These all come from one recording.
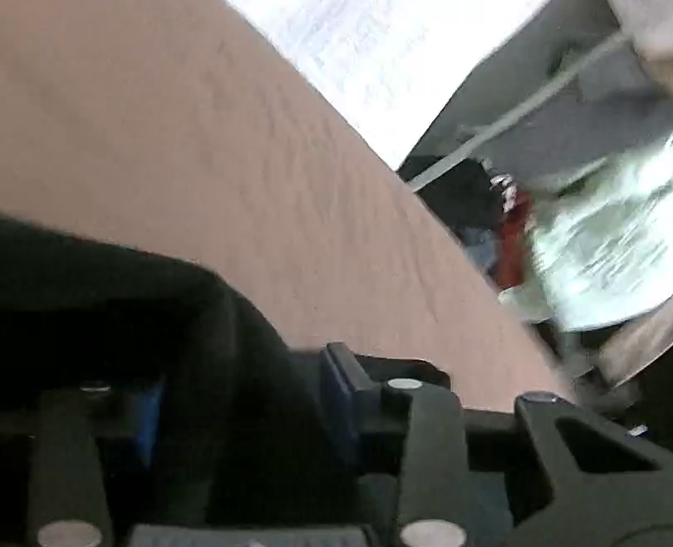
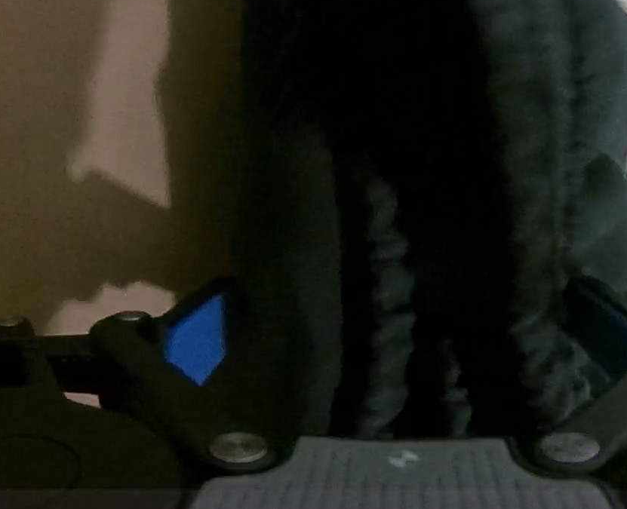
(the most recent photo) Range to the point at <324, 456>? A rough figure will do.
0.07 m.
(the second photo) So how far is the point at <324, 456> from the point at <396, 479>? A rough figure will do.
0.01 m.
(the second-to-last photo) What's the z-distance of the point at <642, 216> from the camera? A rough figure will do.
1.13 m.
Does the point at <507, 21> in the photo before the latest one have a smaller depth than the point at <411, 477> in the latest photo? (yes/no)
No.
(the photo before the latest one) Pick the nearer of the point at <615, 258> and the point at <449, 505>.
The point at <449, 505>.
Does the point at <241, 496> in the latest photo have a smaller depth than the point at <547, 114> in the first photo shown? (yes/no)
Yes.
